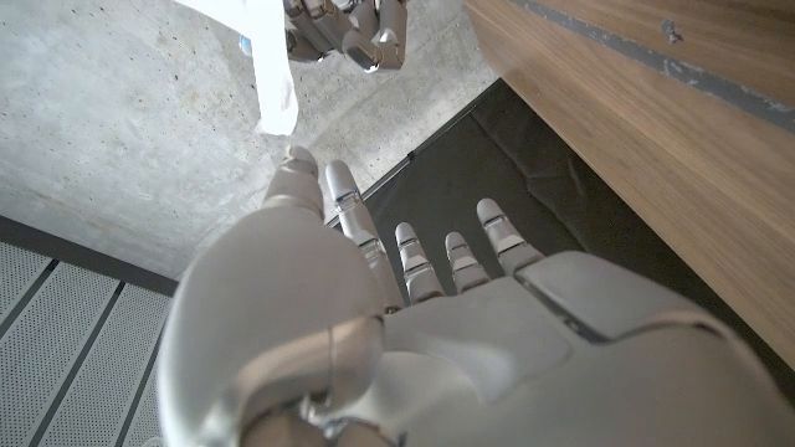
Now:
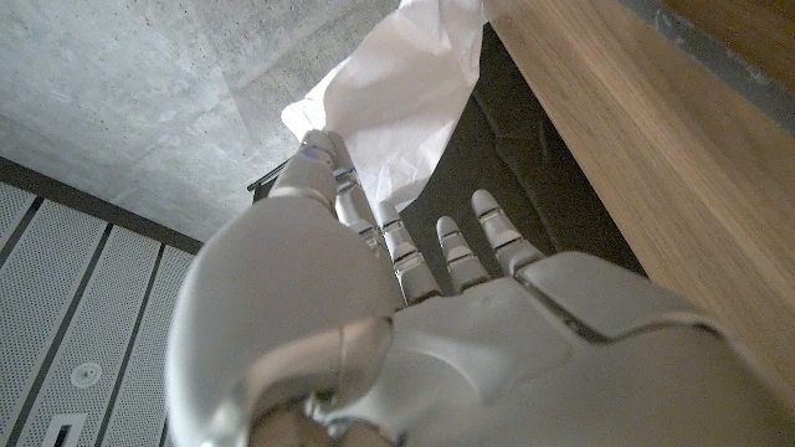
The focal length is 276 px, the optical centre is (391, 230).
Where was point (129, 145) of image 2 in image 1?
[194, 228]
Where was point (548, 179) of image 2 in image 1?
[587, 211]
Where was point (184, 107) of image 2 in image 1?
[239, 190]
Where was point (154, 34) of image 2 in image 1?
[218, 136]
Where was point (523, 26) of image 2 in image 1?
[536, 79]
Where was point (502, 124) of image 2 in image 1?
[529, 165]
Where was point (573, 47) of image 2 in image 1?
[589, 93]
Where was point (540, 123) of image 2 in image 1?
[568, 159]
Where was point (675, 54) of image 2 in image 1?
[691, 92]
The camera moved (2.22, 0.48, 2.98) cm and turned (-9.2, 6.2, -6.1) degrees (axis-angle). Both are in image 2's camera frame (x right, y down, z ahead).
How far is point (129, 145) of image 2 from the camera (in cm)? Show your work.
Same point in image 1: (194, 228)
Lens distortion: small
Without the rotation = (194, 228) rotated by (9.2, -6.2, 6.1) degrees = (144, 156)
Parallax in x = 144 - 129 = 15 px
Pixels from centre = 144 - 391 = -247 px
Depth = (focal length · move right - pixels from centre · move ahead) / parallax = (276 · 2.22 - (-247) · 2.98) / 15 = (612.72 - (-736.06)) / 15 = 1348.78 / 15 = 89.9 cm
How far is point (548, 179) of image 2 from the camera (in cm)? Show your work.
Same point in image 1: (587, 211)
Lens distortion: small
Without the rotation = (587, 211) rotated by (9.2, -6.2, 6.1) degrees = (551, 187)
Parallax in y = 187 - 179 = 8 px, too small to triangulate
Depth ≈ 48.4 cm
